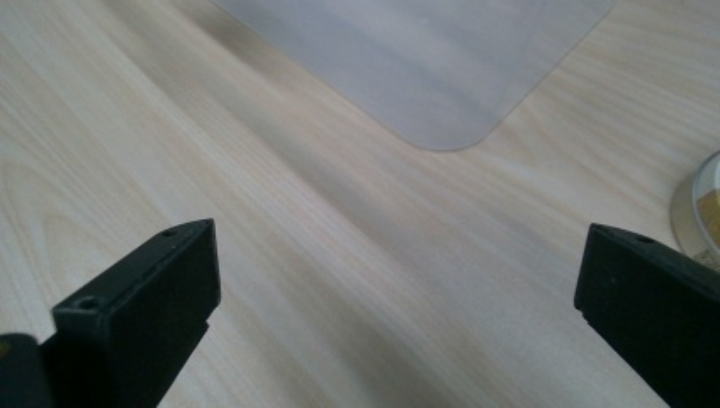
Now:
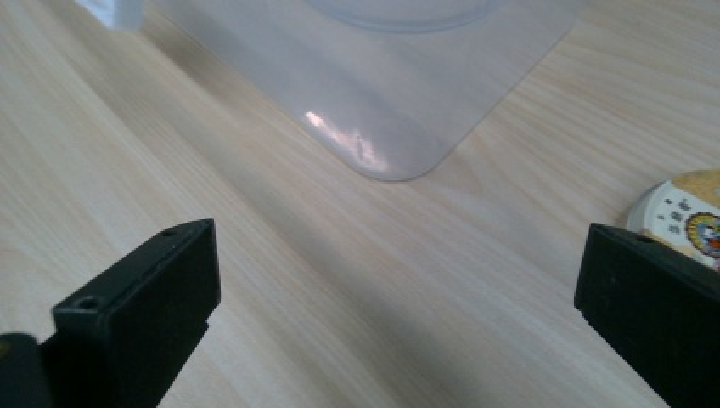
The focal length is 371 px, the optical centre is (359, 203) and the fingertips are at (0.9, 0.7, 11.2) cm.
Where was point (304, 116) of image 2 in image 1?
[350, 91]
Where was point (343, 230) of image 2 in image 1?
[395, 198]
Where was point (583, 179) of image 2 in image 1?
[636, 149]
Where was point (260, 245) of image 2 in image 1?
[311, 212]
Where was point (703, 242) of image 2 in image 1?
out of view
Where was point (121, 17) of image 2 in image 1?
out of view
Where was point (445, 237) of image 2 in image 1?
[499, 204]
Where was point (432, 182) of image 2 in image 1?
[482, 152]
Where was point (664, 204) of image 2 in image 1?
out of view
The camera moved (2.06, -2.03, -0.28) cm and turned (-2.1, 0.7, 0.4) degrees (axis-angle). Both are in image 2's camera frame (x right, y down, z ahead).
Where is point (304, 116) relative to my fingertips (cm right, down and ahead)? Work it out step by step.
Match in image 1: (350, 91)
Lens distortion: small
With the camera's turn undone = (350, 91) rotated by (2.1, -0.7, -0.4) degrees = (344, 76)
Disparity in x = 344 - 304 = 40 px
Pixels from centre = 344 - 359 = -15 px
Depth = (focal length * move right - pixels from centre * move ahead) / disparity = (371 * 2.06 - (-15) * (-0.28)) / 40 = (764.26 - 4.2) / 40 = 760.06 / 40 = 19.0 cm
Right of the camera = (x - centre x) * depth / focal length = (304 - 359) * 19.0 / 371 = -2.8 cm
Down from the camera = (y - centre y) * depth / focal length = (116 - 203) * 19.0 / 371 = -4.5 cm
From the fingertips = (right, down, depth) - fingertips = (-2.8, -4.5, 19.0) - (0.9, 0.7, 11.2) = (-3.7, -5.2, 7.8) cm
Between the fingers? no
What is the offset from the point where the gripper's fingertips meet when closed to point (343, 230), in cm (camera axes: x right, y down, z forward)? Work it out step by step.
Match in image 1: (395, 198)
Lens distortion: small
With the camera's turn undone = (395, 198) rotated by (2.1, -0.7, -0.4) degrees = (390, 184)
Disparity in x = 390 - 343 = 47 px
Pixels from centre = 390 - 359 = 31 px
Depth = (focal length * move right - pixels from centre * move ahead) / disparity = (371 * 2.06 - 31 * (-0.28)) / 47 = (764.26 - (-8.68)) / 47 = 772.94 / 47 = 16.4 cm
Right of the camera = (x - centre x) * depth / focal length = (343 - 359) * 16.4 / 371 = -0.7 cm
Down from the camera = (y - centre y) * depth / focal length = (230 - 203) * 16.4 / 371 = 1.2 cm
From the fingertips = (right, down, depth) - fingertips = (-0.7, 1.2, 16.4) - (0.9, 0.7, 11.2) = (-1.6, 0.5, 5.2) cm
Between the fingers? no
